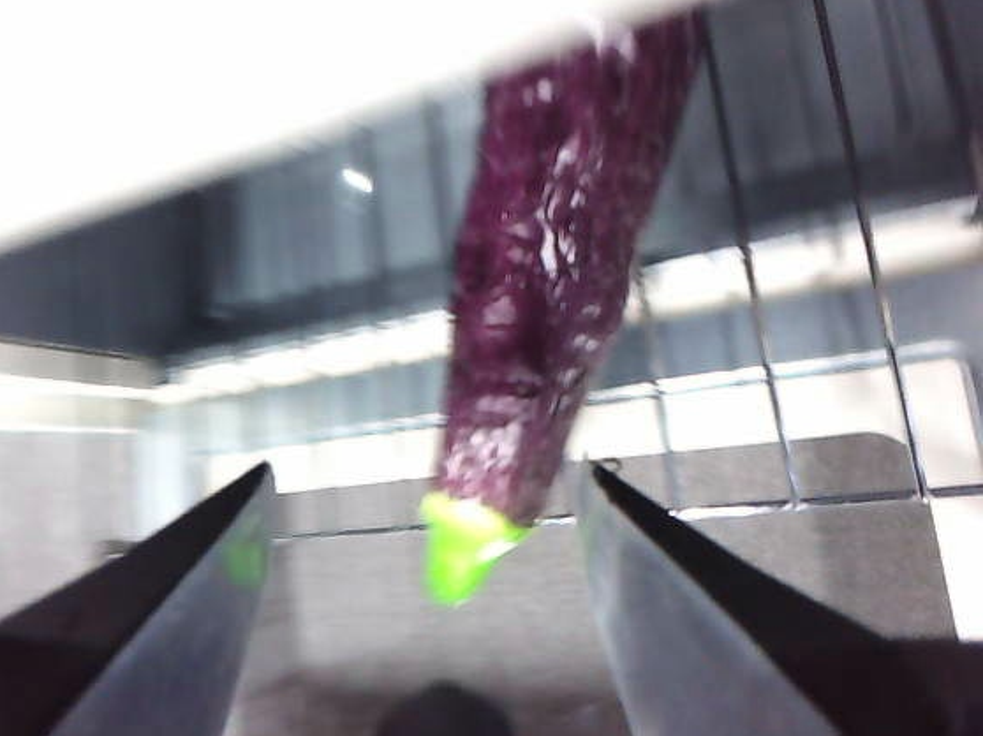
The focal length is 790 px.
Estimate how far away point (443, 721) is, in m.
0.267
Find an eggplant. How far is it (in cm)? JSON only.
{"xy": [552, 286], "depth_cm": 14.9}
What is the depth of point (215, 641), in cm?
10.3
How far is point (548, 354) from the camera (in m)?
0.151
